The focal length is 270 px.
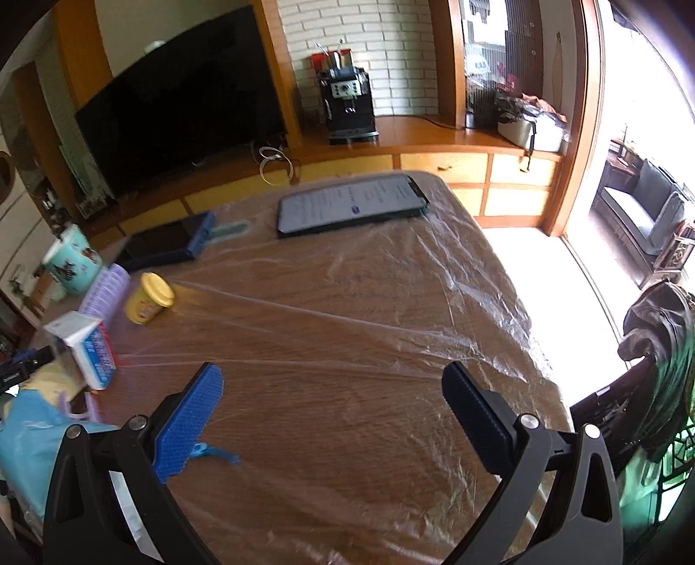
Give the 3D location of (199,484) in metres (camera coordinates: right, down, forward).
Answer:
(-0.079, 0.112, 0.111)

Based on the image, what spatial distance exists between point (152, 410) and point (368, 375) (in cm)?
15.3

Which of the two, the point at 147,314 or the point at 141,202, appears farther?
the point at 141,202

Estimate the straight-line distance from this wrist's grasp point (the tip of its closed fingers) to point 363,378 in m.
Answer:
0.022

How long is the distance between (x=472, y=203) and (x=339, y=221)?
1197 millimetres

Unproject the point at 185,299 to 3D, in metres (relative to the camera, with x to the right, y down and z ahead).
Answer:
(-0.128, 0.006, 0.204)

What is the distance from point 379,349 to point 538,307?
1141 millimetres

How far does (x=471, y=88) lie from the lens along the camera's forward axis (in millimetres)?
922

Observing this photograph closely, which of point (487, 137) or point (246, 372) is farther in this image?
point (487, 137)

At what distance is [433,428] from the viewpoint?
116 mm

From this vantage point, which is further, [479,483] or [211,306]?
[211,306]

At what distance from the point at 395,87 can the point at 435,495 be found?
5.431 feet

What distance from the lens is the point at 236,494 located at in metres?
0.107

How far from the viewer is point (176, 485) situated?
0.110 m

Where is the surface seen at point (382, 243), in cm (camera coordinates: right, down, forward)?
(3.8, -3.9, 20.5)

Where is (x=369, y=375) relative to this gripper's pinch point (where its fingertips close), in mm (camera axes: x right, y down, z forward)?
(18, 9, 12)

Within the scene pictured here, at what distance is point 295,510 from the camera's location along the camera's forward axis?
10.0 cm

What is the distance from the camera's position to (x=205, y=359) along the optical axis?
16.5cm

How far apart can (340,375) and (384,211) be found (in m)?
0.144

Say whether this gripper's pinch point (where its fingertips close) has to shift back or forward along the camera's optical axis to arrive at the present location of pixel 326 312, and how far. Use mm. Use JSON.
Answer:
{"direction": "forward", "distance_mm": 44}

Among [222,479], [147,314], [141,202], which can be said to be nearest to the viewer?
[222,479]

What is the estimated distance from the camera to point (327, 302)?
0.178 metres

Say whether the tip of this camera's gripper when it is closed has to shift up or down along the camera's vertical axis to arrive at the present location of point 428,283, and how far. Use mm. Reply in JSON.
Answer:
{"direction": "up", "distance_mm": 42}

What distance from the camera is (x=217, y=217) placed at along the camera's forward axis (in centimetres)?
27.8

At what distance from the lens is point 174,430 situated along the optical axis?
65 millimetres

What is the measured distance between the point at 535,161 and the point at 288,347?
55.61 inches

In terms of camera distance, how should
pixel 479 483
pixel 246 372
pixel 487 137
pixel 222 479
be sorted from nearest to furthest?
pixel 479 483 < pixel 222 479 < pixel 246 372 < pixel 487 137
